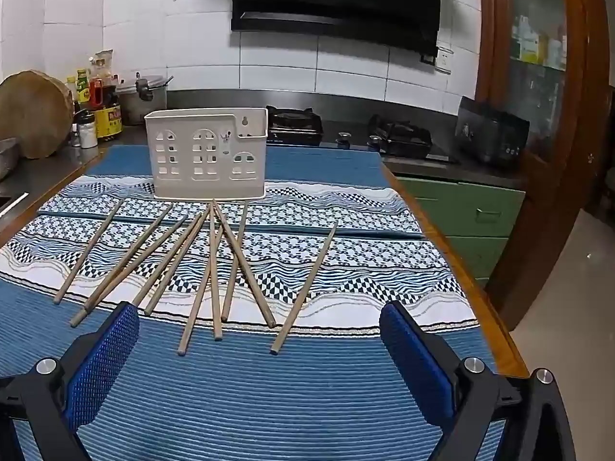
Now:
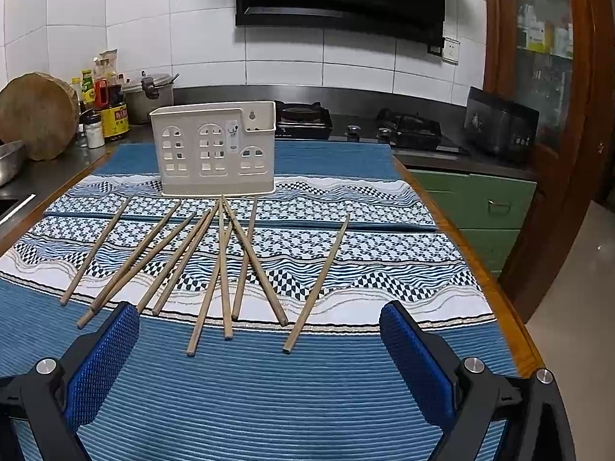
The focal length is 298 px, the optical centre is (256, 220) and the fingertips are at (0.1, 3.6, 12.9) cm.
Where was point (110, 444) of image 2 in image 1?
[107, 442]
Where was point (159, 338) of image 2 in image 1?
[151, 337]
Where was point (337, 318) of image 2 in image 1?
[324, 321]
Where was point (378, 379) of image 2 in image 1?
[364, 380]
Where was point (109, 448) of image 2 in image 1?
[106, 445]
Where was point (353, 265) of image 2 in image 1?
[340, 271]
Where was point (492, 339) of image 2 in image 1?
[476, 344]
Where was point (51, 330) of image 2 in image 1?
[44, 328]
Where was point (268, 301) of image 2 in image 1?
[256, 304]
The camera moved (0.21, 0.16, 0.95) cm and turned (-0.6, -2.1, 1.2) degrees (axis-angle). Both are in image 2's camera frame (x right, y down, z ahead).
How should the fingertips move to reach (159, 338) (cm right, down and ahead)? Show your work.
In image 1: (151, 337)
Lens distortion: too large to triangulate
Depth ≈ 25.2 cm
Right of the camera ≈ -9.0 cm
Down from the camera ≈ 11.0 cm
Offset = (right, down, depth) - fingertips = (-9.0, 11.0, 25.2) - (0.1, 3.6, 12.9) = (-9.1, 7.4, 12.3) cm
Would closing now pinch that exact spot? no
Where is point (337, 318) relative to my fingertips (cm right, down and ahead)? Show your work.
In image 1: (324, 321)
Lens distortion: small
With the camera's turn undone = (324, 321) rotated by (0.6, 2.1, -1.2) degrees = (337, 317)
Shift in y = 317 - 318 = -1 px, too small to triangulate
Depth ≈ 26.8 cm
Right of the camera ≈ 7.9 cm
Down from the camera ≈ 9.4 cm
Offset = (right, down, depth) - fingertips = (7.9, 9.4, 26.8) - (0.1, 3.6, 12.9) = (7.8, 5.8, 13.9) cm
Would closing now pinch that exact spot? no
